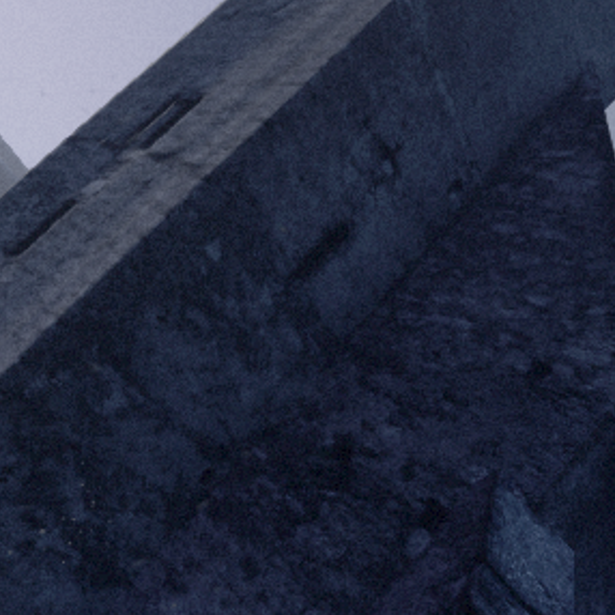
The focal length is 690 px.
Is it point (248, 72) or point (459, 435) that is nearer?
point (459, 435)

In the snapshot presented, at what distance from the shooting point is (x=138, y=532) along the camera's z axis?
19.8 ft

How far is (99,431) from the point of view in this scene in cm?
549

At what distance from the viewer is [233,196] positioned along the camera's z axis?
18.8 feet

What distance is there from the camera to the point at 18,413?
4957 mm

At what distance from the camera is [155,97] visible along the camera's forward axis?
744 centimetres

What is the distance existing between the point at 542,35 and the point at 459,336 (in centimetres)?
356

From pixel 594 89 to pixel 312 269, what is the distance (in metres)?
4.21

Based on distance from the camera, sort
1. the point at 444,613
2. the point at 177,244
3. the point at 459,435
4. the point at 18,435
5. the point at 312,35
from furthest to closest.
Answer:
the point at 312,35 > the point at 459,435 > the point at 177,244 > the point at 18,435 > the point at 444,613

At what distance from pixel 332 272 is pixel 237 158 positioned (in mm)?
1613

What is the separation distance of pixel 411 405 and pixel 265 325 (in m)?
1.45

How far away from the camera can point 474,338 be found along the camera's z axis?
6.54m

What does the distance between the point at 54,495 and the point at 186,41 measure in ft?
18.7

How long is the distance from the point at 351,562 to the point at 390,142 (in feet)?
12.4

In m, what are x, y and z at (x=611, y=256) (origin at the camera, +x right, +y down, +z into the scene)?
(2.56, -0.45, 6.58)

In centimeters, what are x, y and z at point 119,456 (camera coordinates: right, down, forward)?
(-163, 127, 568)

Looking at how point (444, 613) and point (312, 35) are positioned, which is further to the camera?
point (312, 35)

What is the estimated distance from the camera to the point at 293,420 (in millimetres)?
6724

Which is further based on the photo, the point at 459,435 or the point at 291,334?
the point at 291,334

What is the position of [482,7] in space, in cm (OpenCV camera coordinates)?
(164, -295, 711)

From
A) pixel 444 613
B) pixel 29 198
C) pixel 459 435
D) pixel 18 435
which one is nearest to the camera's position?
pixel 444 613

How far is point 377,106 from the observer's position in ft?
21.5

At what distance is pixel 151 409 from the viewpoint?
18.9ft
